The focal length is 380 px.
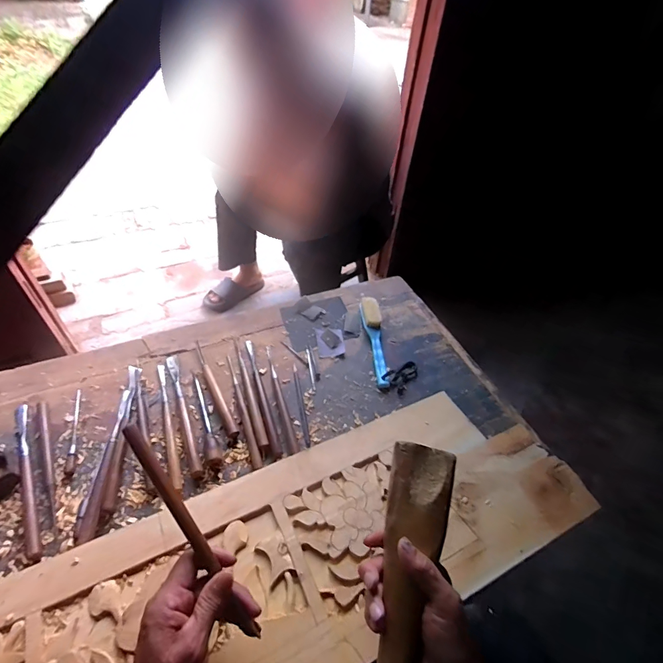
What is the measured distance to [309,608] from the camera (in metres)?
0.442

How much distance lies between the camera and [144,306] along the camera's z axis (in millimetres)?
1555

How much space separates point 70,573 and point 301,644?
0.284m

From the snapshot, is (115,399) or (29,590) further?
(115,399)

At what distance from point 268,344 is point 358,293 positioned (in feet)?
0.832

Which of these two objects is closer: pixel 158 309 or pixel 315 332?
pixel 315 332

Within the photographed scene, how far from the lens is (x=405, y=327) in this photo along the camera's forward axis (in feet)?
2.745

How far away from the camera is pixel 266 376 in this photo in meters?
0.726

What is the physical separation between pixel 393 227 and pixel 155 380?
1.091m

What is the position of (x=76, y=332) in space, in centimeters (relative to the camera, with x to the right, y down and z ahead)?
(-96.4, 0.7, 144.6)

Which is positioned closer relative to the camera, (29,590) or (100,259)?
(29,590)

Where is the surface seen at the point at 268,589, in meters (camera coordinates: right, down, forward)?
(-0.076, 0.310, 0.453)

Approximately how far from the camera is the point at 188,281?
167.1cm

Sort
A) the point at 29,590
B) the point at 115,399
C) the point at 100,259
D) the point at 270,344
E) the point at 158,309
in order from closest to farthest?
the point at 29,590 → the point at 115,399 → the point at 270,344 → the point at 158,309 → the point at 100,259

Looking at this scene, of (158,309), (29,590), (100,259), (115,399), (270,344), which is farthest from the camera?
(100,259)

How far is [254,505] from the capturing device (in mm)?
514

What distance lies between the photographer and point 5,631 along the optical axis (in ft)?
1.336

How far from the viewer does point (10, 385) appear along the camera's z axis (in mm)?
684

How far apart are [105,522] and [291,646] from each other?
1.026 feet

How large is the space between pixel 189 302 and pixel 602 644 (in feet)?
4.989

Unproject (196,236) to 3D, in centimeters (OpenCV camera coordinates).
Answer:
(-66.1, -46.3, 189.0)

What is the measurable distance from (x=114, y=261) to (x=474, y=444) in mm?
1741

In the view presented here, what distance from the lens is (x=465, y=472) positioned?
1.974ft
